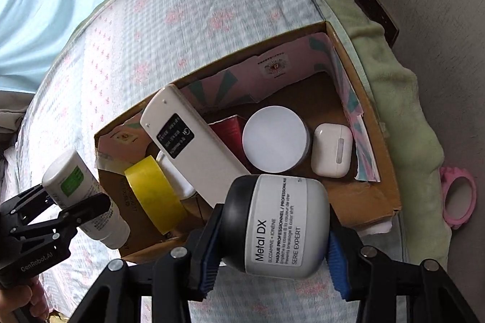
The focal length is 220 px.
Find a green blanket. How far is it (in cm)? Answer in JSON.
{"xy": [408, 109], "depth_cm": 24.4}
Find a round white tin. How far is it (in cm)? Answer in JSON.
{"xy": [275, 138], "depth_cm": 22.2}
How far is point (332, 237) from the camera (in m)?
0.09
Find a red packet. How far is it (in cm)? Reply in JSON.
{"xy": [228, 131], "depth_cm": 24.0}
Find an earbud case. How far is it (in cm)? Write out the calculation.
Pixel: (332, 149)
Edges: (328, 177), (335, 124)
Size in the image = sqrt((335 - 328)**2 + (177 - 124)**2) = 53 px
Real size ~ 5.8 cm
Distance = focal length * real size / size in the image = 220 * 5.8 / 53 = 24.1 cm
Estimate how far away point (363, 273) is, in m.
0.07
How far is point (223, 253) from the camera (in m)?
0.09
